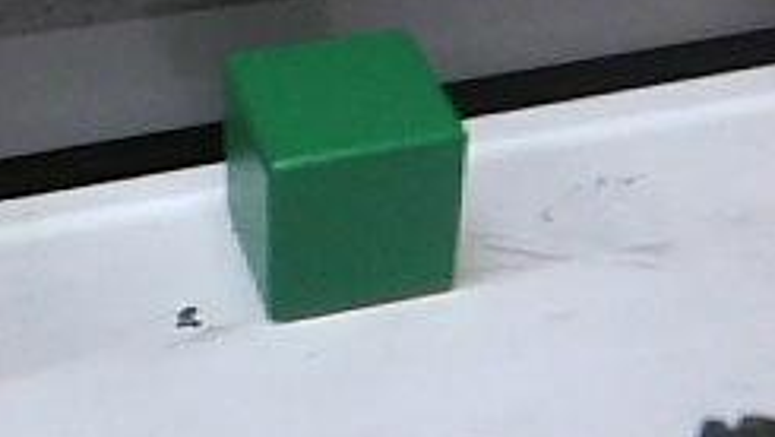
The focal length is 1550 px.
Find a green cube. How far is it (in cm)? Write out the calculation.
Position in the image: (340, 125)
Opposite edges: (326, 39), (367, 302)
Size in the image = sqrt((367 - 326)^2 + (302 - 39)^2) = 266 px
Actual size ≈ 6.6 cm
Depth = focal length * actual size / size in the image = 1550 * 6.6 / 266 = 38.5 cm
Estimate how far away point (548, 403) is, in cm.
35.8
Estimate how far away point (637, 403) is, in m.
0.359
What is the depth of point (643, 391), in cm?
36.2
